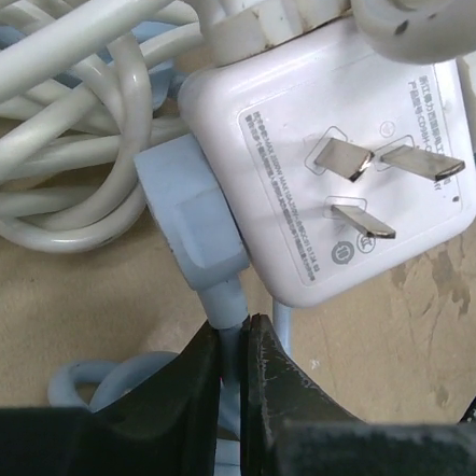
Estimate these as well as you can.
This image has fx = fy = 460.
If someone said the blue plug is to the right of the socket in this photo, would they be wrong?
yes
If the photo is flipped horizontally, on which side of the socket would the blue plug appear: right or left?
right
